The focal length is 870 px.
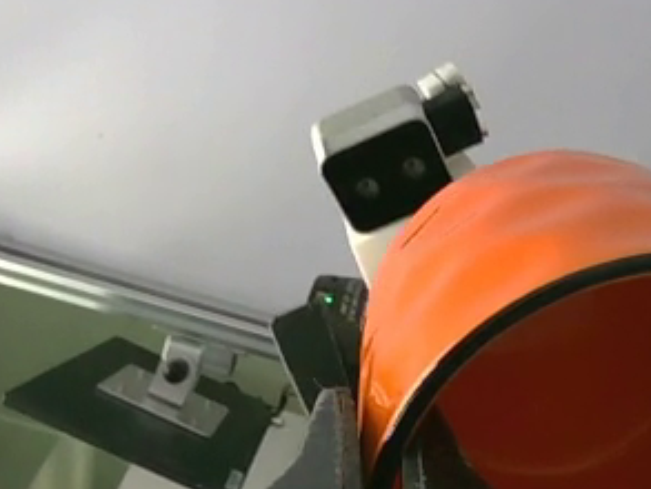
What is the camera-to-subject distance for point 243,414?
2.846 feet

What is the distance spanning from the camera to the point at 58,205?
0.82 m

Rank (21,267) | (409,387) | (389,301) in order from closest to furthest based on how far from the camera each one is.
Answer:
(409,387) → (389,301) → (21,267)

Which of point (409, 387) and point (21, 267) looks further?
point (21, 267)

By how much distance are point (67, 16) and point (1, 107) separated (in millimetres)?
115

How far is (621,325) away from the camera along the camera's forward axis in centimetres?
18.0

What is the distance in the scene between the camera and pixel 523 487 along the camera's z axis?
0.582 feet

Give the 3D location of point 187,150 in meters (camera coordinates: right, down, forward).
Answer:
(-0.116, -0.079, 0.759)

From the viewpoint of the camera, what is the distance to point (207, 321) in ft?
2.73

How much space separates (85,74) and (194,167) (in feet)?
0.38

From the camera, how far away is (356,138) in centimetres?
30.9

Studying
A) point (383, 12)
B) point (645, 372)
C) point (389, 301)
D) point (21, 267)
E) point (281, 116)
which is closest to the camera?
point (389, 301)

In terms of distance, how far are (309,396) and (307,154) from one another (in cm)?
46.0

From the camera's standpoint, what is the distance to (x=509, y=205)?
0.14 metres

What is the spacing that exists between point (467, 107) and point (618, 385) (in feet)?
0.49

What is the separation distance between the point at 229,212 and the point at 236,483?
240 millimetres

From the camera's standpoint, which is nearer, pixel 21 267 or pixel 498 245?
pixel 498 245

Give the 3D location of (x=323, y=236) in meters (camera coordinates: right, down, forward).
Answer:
(-0.001, -0.006, 0.780)

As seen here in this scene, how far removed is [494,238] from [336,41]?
56.7cm

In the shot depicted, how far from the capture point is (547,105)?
2.196 ft

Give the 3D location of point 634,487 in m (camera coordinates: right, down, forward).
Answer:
(0.063, 0.050, 0.171)

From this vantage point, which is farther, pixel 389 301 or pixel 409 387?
pixel 389 301

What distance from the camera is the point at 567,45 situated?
64.0cm
